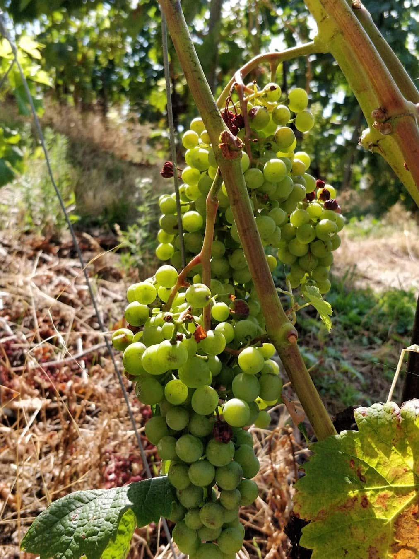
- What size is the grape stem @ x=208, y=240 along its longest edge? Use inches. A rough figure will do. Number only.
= 3
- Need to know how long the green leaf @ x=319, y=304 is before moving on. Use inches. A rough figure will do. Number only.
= 1
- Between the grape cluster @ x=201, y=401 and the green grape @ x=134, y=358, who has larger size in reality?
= grape cluster
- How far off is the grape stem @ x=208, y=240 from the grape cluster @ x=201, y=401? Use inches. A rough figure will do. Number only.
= 3
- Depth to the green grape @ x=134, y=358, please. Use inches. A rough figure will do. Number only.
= 14
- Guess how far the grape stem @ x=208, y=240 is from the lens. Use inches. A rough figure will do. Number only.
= 14
